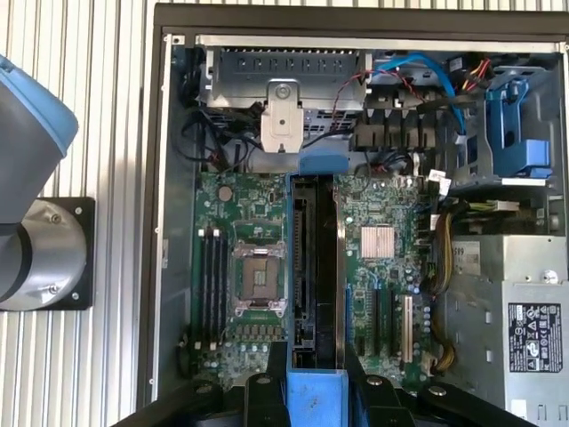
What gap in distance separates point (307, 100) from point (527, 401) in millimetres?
379

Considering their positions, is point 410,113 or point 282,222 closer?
point 410,113

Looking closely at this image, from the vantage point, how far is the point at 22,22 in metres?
0.52

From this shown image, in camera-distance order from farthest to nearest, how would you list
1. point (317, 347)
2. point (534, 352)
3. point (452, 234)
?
point (452, 234), point (534, 352), point (317, 347)

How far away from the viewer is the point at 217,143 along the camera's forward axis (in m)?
0.49

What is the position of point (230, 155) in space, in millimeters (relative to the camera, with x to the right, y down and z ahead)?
(-76, -89, 498)

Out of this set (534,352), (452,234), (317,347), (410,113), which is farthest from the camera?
(452,234)

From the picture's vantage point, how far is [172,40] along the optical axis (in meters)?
0.34

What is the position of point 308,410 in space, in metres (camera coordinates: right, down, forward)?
(0.007, 0.057, 0.103)

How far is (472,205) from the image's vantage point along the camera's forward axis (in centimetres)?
41.5

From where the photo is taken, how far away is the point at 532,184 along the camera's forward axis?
0.35 meters

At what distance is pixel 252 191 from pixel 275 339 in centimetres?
20.2

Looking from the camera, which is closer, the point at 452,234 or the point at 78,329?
the point at 452,234

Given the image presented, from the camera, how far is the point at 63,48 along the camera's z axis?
20.37 inches

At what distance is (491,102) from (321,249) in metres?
0.40

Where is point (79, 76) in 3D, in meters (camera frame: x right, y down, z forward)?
(-0.304, -0.210, 0.515)

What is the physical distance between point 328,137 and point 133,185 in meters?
0.29

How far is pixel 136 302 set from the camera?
1.610ft

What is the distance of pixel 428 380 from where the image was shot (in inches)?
18.40

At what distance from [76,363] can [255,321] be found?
26.0cm

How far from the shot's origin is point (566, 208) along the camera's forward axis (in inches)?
13.41

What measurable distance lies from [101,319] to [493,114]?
0.57 m

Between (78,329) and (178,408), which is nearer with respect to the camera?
(178,408)
